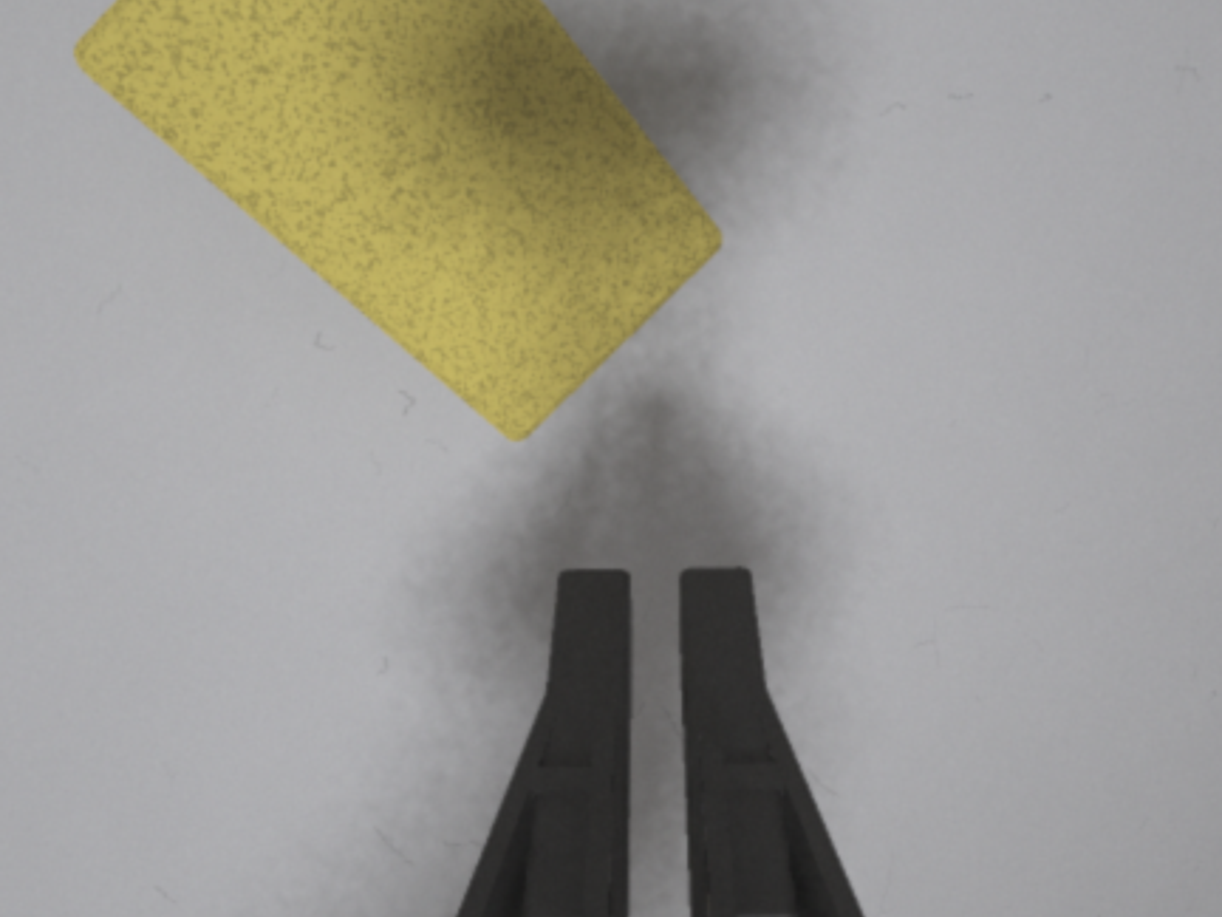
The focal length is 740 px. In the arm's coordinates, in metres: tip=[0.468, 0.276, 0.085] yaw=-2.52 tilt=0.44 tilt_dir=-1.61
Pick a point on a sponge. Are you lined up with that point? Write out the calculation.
Sponge: at (414, 151)
Going straight down, the gripper lands at: (551, 400)
Gap right in the image ≈ -0.026 m
Gap up in the image ≈ 0.060 m
Image right, in the arm's axes = (cos(yaw), sin(yaw)) = (cos(-2.52), sin(-2.52)) = (-0.813, -0.582)
Image up, in the arm's axes = (-sin(yaw), cos(yaw)) = (0.582, -0.813)
Move = gap right × image right + gap up × image up = -0.026 × (-0.813, -0.582) + 0.060 × (0.582, -0.813) = (0.056, -0.034) m
Goal = tip + move = (0.468, 0.276) + (0.056, -0.034) = (0.524, 0.242) m
Length of the move = √(0.056² + (-0.034)²) = 0.066 m
Lined up (within 0.02 m)? 0.066 ≥ 0.02, so no
